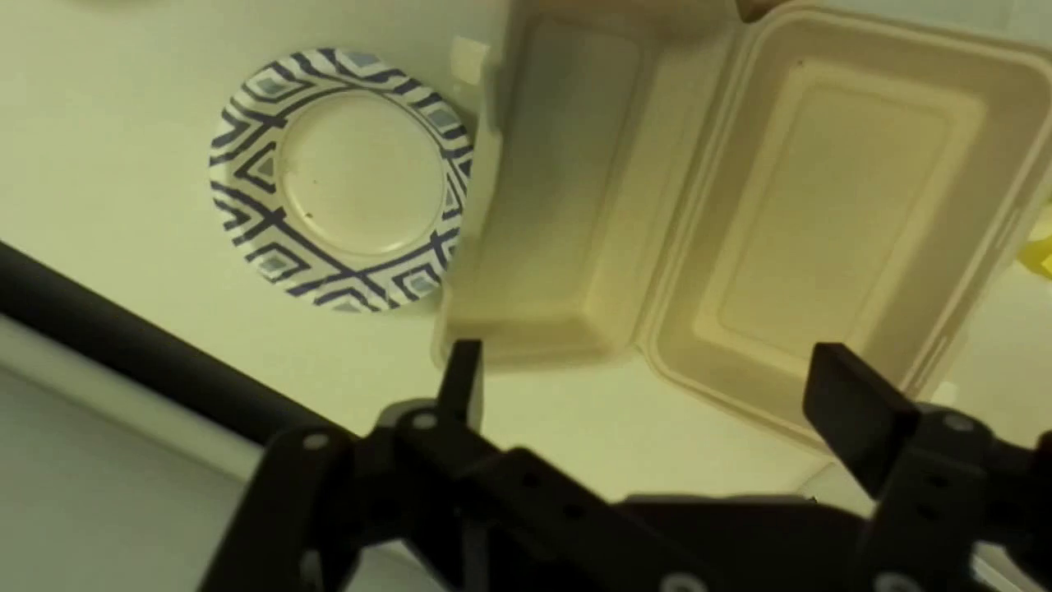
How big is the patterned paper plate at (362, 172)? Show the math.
Physical size ≈ 14.5 cm
Edges: (210, 156), (463, 202)
Size in pixels = √((463 − 210)² + (202 − 156)²) = 257 px
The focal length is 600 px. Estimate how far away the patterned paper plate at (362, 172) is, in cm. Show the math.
Distance = focal length × physical size ÷ size in pixels = 600 × 14.5 ÷ 257 = 33.9 cm
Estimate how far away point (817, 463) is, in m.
0.48
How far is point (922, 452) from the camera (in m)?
0.10
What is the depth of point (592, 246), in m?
0.37
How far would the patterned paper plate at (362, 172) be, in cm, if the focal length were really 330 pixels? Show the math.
Distance = focal length × physical size ÷ size in pixels = 330 × 14.5 ÷ 257 = 18.6 cm
